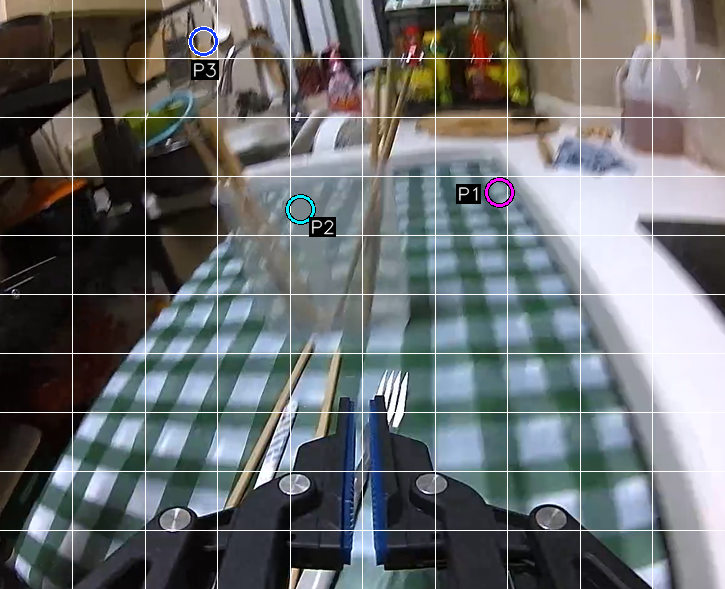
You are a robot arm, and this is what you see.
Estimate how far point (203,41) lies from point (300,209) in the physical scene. 50.1 inches
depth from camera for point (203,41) 42.5 inches
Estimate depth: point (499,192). 23.5 inches
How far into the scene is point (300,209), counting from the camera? 11.6 inches
